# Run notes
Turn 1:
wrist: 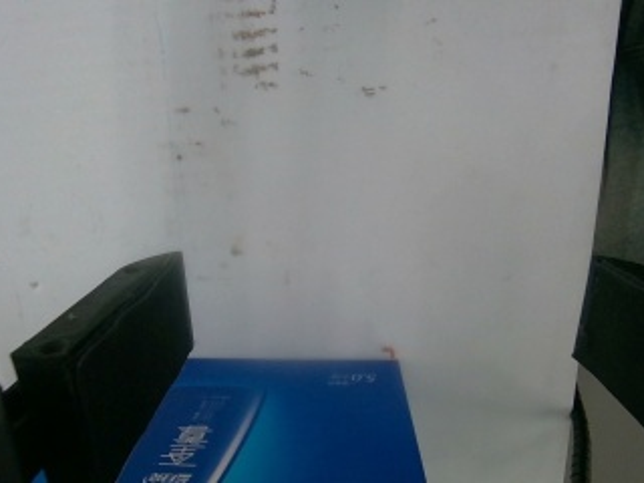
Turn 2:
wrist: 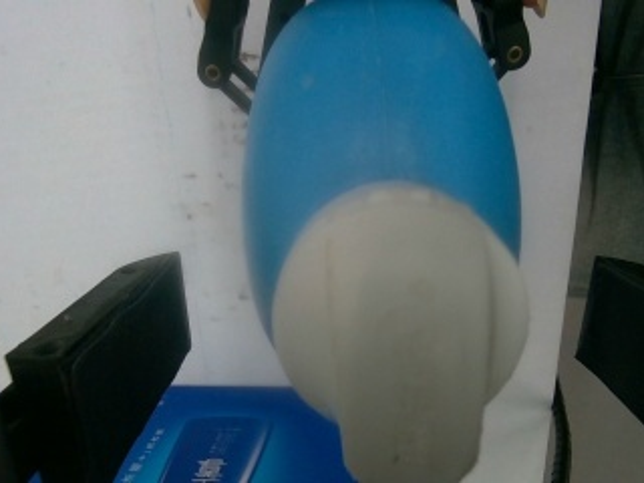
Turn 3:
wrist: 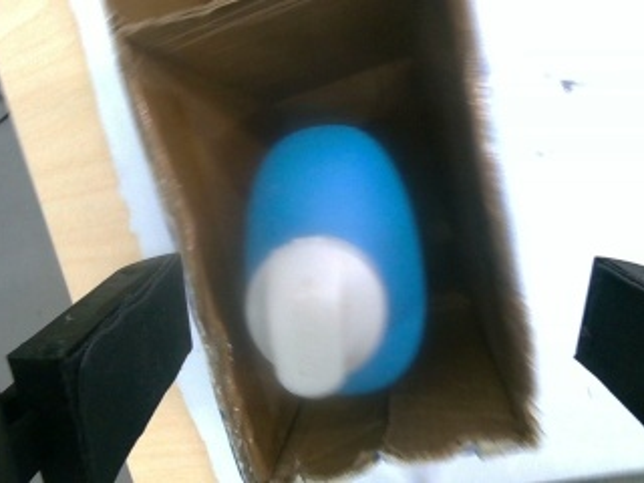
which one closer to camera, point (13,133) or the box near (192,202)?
The box near (192,202)
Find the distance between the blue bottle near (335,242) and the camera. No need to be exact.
Approx. 4 inches
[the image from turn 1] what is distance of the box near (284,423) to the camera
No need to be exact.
Approx. 10 inches
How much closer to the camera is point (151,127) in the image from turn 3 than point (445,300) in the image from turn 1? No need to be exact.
7 inches
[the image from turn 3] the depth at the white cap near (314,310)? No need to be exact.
Approx. 4 inches
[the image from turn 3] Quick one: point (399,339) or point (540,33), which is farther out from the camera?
Point (540,33)
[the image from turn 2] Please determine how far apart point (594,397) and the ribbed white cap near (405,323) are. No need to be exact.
Approx. 52 inches
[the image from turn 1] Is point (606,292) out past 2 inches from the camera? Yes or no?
Yes
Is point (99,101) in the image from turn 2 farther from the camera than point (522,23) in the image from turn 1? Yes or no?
Yes
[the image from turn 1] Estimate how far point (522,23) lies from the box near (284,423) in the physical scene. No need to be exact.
Approx. 12 inches
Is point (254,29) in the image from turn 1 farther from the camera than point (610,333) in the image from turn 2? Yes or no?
Yes
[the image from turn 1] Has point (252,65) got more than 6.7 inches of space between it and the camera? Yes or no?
Yes
